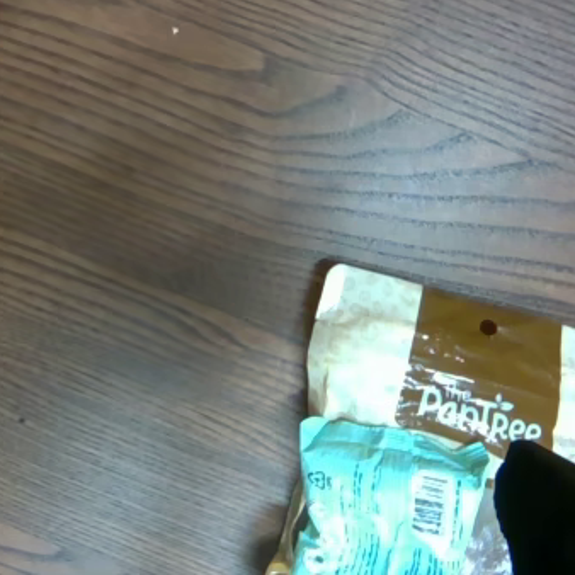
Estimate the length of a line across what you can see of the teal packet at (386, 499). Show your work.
Real size ≈ 7.4 cm
Opposite edges: (305, 495), (478, 504)
Size in pixels = √((478 - 305)² + (504 - 495)²) = 173 px
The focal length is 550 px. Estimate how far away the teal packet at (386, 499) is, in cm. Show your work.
Depth = focal length × real size / size in pixels = 550 × 7.4 / 173 = 23.5 cm
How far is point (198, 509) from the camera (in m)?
0.30
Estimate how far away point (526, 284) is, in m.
0.27
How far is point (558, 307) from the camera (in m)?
0.27
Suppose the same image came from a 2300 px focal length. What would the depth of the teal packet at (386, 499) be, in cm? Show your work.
Depth = focal length × real size / size in pixels = 2300 × 7.4 / 173 = 98.4 cm
